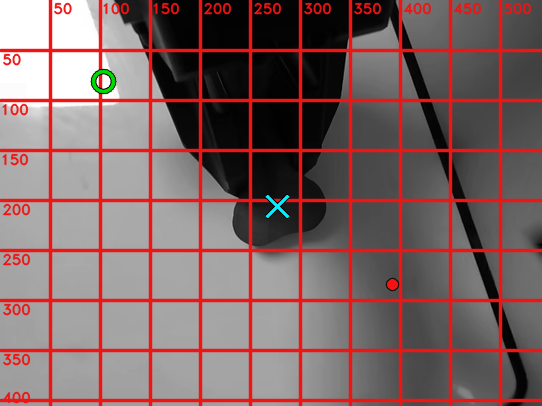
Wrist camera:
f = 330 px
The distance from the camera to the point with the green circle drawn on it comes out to 15.5 cm.
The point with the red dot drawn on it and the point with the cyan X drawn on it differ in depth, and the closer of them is the point with the cyan X drawn on it.
